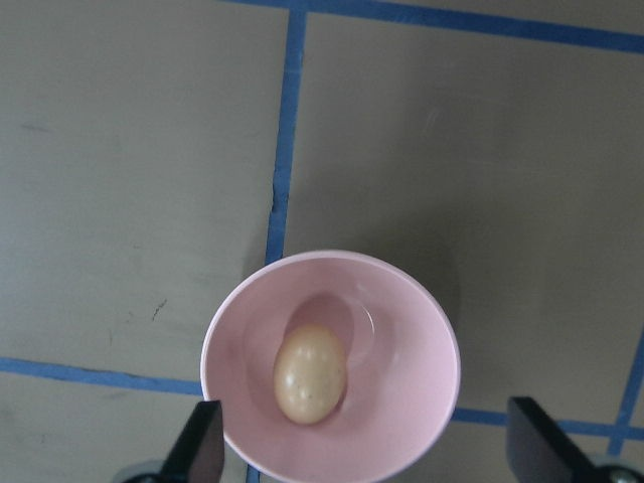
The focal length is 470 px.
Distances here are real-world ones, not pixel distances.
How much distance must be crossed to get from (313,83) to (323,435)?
0.208m

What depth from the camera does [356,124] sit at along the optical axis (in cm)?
26.9

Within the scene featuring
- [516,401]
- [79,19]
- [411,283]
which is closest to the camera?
[516,401]

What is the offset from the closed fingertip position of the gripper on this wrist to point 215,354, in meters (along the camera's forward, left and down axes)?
(0.090, 0.071, 0.003)

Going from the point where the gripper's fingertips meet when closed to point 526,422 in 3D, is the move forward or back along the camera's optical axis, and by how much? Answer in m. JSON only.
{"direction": "back", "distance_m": 0.030}

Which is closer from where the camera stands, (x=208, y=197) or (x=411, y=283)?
(x=411, y=283)

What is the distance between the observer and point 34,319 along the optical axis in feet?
0.974

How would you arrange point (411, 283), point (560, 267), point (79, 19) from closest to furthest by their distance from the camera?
point (411, 283), point (79, 19), point (560, 267)

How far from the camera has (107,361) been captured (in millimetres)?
303

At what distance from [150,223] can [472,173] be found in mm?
195

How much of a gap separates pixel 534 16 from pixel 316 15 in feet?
0.394

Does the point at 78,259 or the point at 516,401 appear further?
the point at 78,259

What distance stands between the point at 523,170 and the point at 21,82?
295mm

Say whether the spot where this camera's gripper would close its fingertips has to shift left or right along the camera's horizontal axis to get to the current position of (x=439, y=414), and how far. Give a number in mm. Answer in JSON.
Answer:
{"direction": "right", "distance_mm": 49}

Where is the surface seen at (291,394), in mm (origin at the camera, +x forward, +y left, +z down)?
(274, 21, 91)

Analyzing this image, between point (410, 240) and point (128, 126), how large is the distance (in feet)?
0.588

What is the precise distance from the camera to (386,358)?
11.38 inches

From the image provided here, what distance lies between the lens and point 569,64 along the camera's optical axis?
26.0cm

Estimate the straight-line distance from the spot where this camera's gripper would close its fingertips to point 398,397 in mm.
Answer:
126

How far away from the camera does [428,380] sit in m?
0.262

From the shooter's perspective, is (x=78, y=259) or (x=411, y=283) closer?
(x=411, y=283)

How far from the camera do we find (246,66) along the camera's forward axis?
0.262 meters

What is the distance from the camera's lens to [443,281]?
0.948 ft

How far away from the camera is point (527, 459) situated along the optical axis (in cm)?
13.1

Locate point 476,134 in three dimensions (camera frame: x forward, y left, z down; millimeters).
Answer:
(269, -87, -62)

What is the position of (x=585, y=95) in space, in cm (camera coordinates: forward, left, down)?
(26.4, -14.7, -8.3)

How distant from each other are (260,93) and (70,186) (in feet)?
0.416
